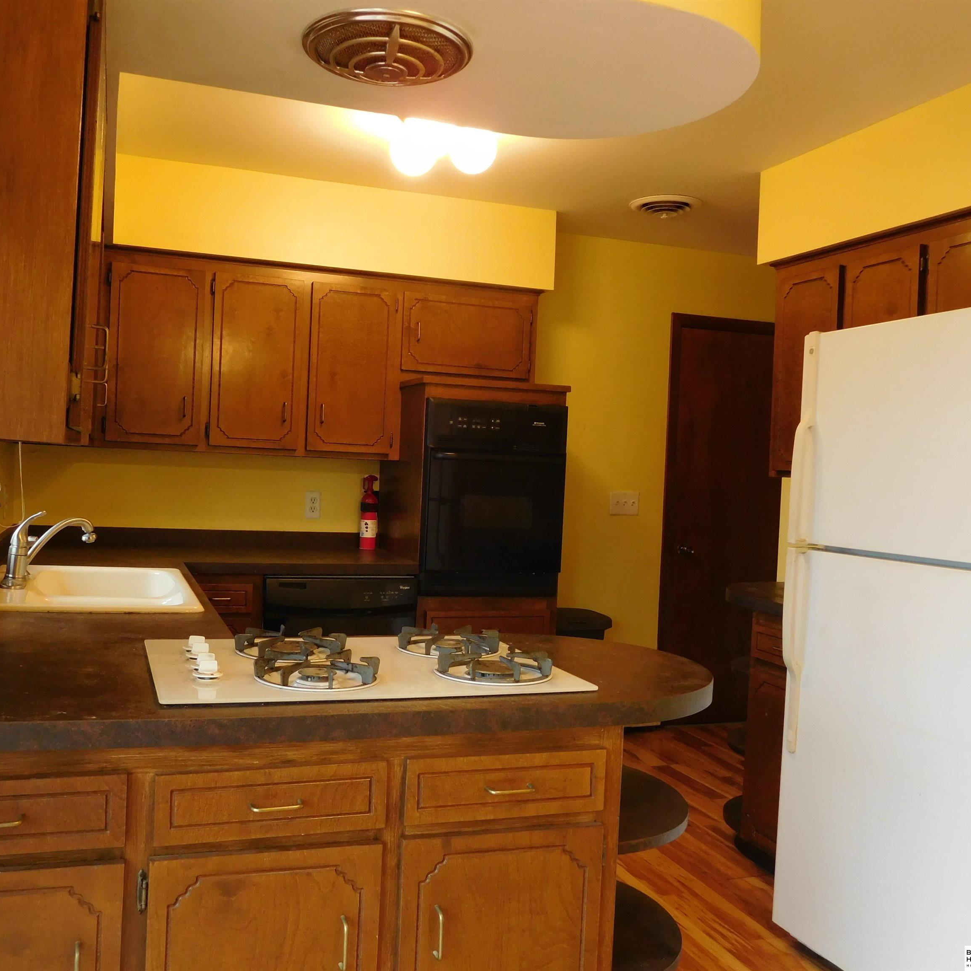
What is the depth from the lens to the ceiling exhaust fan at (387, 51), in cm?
172.5
